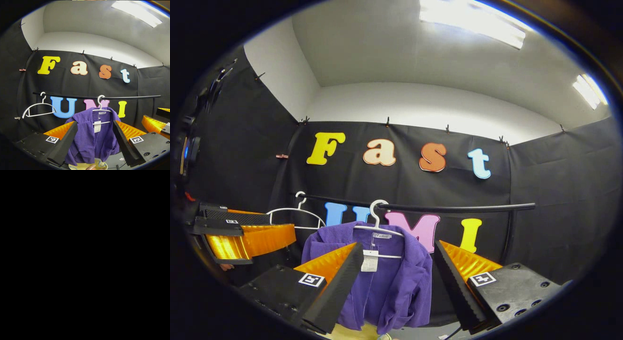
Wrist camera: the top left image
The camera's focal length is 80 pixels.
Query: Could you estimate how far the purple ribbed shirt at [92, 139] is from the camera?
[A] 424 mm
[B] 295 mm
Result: B
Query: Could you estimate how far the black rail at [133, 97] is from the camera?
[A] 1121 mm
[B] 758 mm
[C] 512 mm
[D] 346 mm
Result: D
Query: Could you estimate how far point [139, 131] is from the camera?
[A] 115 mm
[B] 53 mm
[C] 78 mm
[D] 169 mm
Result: C
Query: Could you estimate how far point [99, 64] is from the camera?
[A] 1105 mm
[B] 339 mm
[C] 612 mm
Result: A
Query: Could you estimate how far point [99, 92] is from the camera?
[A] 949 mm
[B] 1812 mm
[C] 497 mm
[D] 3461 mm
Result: A
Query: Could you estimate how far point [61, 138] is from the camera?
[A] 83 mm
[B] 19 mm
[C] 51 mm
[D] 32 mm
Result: A
